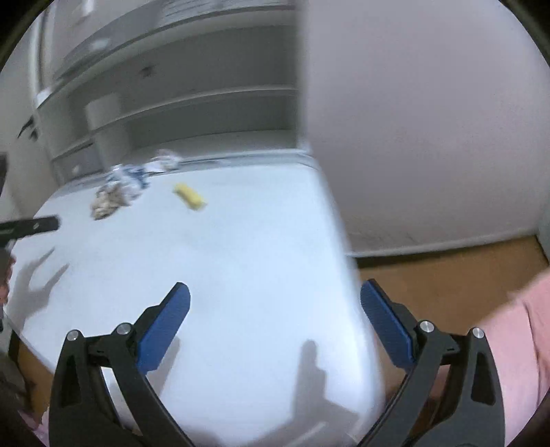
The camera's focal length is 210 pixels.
Of the spot at pixel 206,340 and the pinkish wall at pixel 429,120, which sits deeper in the scene?
=> the pinkish wall at pixel 429,120
How long would a straight line from the spot at pixel 255,306 to the pinkish wall at pixel 429,120 be (centimeters)?
=> 75.1 cm
Measure how much further back the spot at pixel 358,75 is relative to the spot at pixel 335,370. [centimeters]
=> 32.2 cm
Which of the spot at pixel 180,296 and the spot at pixel 164,75 is at the front, depth-wise?
=> the spot at pixel 180,296
Can you tell how far the spot at pixel 177,244 is from the camera (centimeters)?
=> 21.1 cm
